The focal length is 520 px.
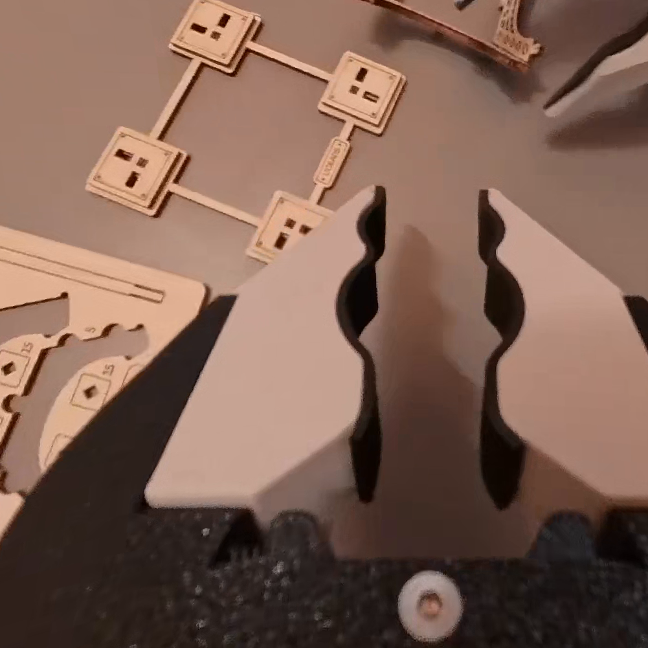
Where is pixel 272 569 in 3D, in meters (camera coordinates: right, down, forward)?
(-0.004, 0.024, 0.059)

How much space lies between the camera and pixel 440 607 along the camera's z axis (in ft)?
0.183

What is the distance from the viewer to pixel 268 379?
0.276 ft

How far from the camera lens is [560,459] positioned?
6.6cm

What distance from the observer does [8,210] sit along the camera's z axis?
199 mm

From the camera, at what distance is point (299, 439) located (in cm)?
7.5

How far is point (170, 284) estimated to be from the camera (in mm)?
188

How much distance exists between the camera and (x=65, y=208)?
0.646ft

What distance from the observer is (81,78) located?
0.654 ft

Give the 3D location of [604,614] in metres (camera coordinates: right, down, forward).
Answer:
(0.027, 0.027, 0.049)

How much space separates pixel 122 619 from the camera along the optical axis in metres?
0.063
